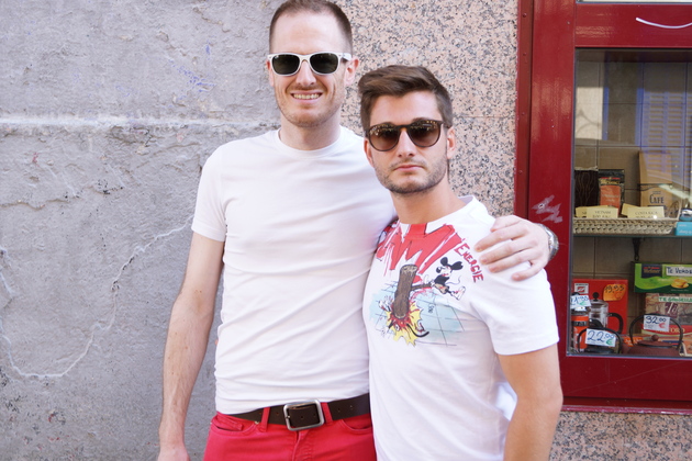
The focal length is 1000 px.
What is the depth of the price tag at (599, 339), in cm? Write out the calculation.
Edges: (585, 336), (617, 340)
True size ≈ 7.5 cm
Size in pixels = √((617 − 585)² + (340 − 336)²) = 32 px
Depth = focal length × true size / size in pixels = 1000 × 7.5 / 32 = 234.4 cm
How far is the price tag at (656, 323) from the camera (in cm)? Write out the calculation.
Edges: (643, 322), (669, 324)
True size ≈ 6.6 cm
Size in pixels = √((669 − 643)² + (324 − 322)²) = 26 px
Depth = focal length × true size / size in pixels = 1000 × 6.6 / 26 = 253.8 cm
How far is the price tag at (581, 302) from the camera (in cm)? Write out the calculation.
Edges: (570, 302), (590, 302)
True size ≈ 5.1 cm
Size in pixels = 590 − 570 = 20 px
Depth = focal length × true size / size in pixels = 1000 × 5.1 / 20 = 255.0 cm
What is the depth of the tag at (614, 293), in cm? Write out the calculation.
Edges: (603, 291), (626, 291)
True size ≈ 5.9 cm
Size in pixels = 626 − 603 = 23 px
Depth = focal length × true size / size in pixels = 1000 × 5.9 / 23 = 256.5 cm
